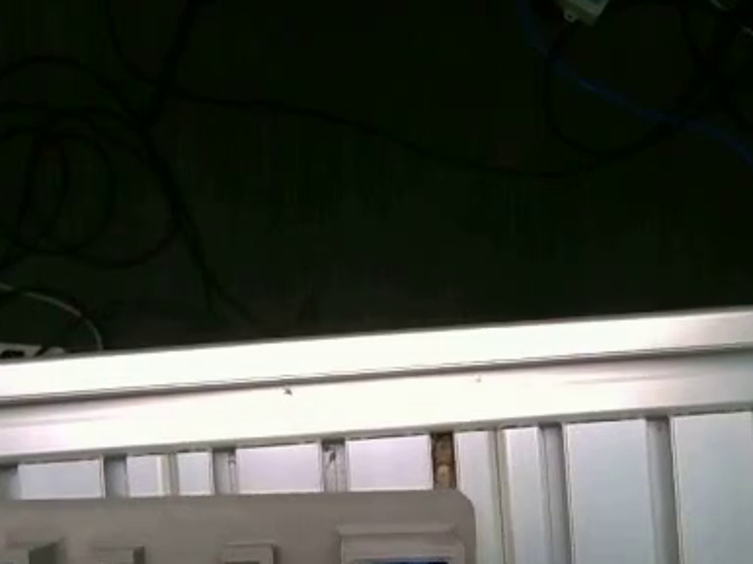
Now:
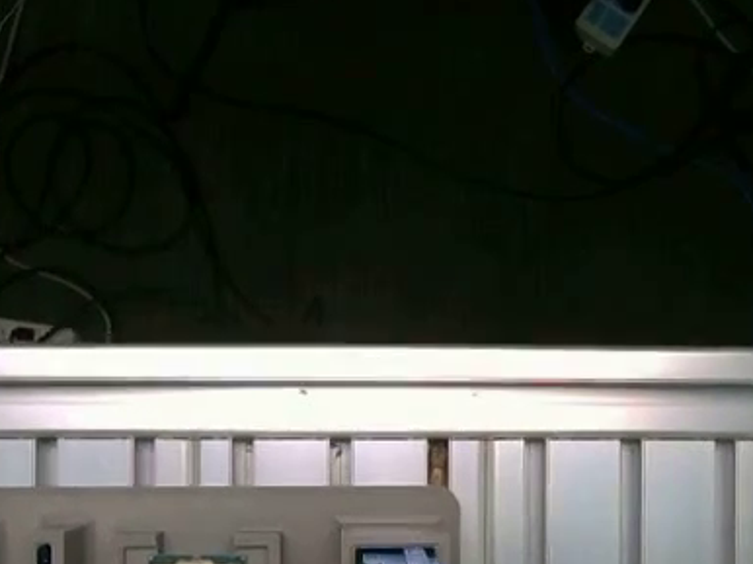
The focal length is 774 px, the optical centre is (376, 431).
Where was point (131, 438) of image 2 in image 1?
[100, 457]
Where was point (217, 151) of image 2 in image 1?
[196, 153]
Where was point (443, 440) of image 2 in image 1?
[448, 433]
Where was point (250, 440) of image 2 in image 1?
[232, 449]
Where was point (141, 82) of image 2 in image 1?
[113, 90]
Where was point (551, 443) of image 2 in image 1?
[568, 428]
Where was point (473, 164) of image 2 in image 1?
[459, 146]
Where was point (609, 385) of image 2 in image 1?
[628, 356]
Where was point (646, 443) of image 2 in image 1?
[675, 420]
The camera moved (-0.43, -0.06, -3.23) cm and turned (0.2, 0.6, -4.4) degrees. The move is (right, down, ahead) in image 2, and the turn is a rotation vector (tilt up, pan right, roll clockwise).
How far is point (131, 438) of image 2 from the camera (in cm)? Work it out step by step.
Match in image 1: (100, 457)
Lens distortion: small
With the camera's turn undone = (100, 457) rotated by (-0.2, -0.6, 4.4) degrees = (90, 438)
Disparity in x = 90 - 131 = -41 px
Pixels from centre = 90 - 376 = -286 px
Depth = (focal length * move right - pixels from centre * move ahead) / disparity = (774 * (-0.43) - (-286) * (-3.23)) / (-41) = (-332.82 - 923.78) / (-41) = -1256.6 / (-41) = 30.6 cm
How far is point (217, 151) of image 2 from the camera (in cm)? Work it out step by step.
Match in image 1: (196, 153)
Lens distortion: small
With the camera's turn undone = (196, 153) rotated by (-0.2, -0.6, 4.4) degrees = (209, 142)
Disparity in y = 142 - 151 = -9 px, too small to triangulate
Depth by eye ≈ 114.5 cm
